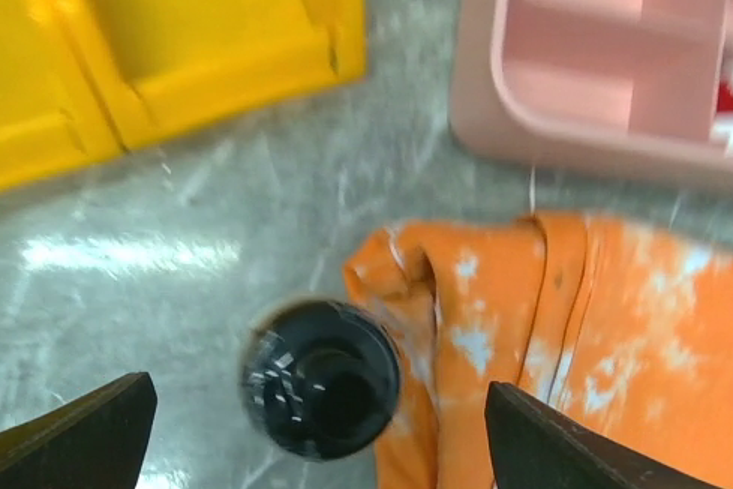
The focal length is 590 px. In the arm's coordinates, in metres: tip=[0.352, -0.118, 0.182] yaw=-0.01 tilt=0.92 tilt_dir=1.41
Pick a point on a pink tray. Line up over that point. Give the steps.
Pink tray: pixel (589, 59)
Spot straight below the gripper: (306, 383)
Gap right in the image ≈ 0.158 m
Gap up in the image ≈ 0.161 m
Image right, in the arm's axes = (cos(yaw), sin(yaw)) = (cos(-0.01), sin(-0.01)) = (1.000, -0.010)
Image up, in the arm's axes = (-sin(yaw), cos(yaw)) = (0.010, 1.000)
Move = gap right · image right + gap up · image up = 0.158 · (1.000, -0.010) + 0.161 · (0.010, 1.000) = (0.160, 0.159) m
Target = tip + move = (0.352, -0.118) + (0.160, 0.159) = (0.512, 0.041) m
Length of the move = √(0.160² + 0.159²) = 0.226 m
Lined up already (within 0.02 m)? 0.226 ≥ 0.02, so no
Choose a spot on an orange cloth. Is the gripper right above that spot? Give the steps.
Orange cloth: pixel (679, 347)
Spot straight below the gripper: (306, 383)
Gap right in the image ≈ 0.210 m
Gap up in the image ≈ 0.010 m
Image right, in the arm's axes = (cos(yaw), sin(yaw)) = (cos(-0.01), sin(-0.01)) = (1.000, -0.010)
Image up, in the arm's axes = (-sin(yaw), cos(yaw)) = (0.010, 1.000)
Move = gap right · image right + gap up · image up = 0.210 · (1.000, -0.010) + 0.010 · (0.010, 1.000) = (0.210, 0.008) m
Target = tip + move = (0.352, -0.118) + (0.210, 0.008) = (0.562, -0.110) m
Length of the move = √(0.210² + 0.008²) = 0.210 m
Lined up (within 0.02 m)? 0.210 ≥ 0.02, so no
